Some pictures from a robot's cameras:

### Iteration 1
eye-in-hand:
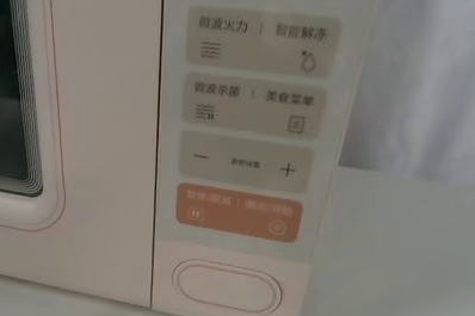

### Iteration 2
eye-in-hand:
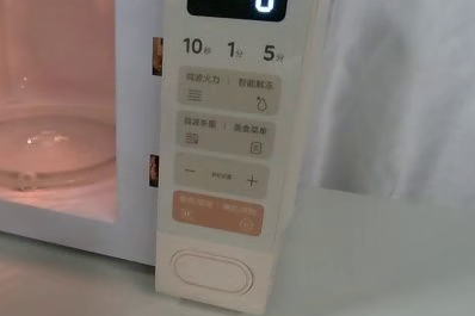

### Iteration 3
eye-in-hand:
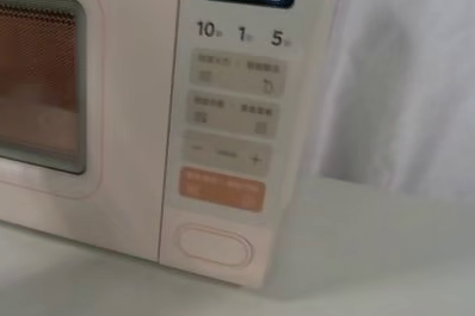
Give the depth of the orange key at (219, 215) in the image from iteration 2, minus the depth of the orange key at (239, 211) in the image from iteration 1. 7.9 cm.
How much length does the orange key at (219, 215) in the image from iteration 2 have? 5.8 cm.
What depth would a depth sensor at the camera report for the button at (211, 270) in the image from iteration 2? 32.2 cm.
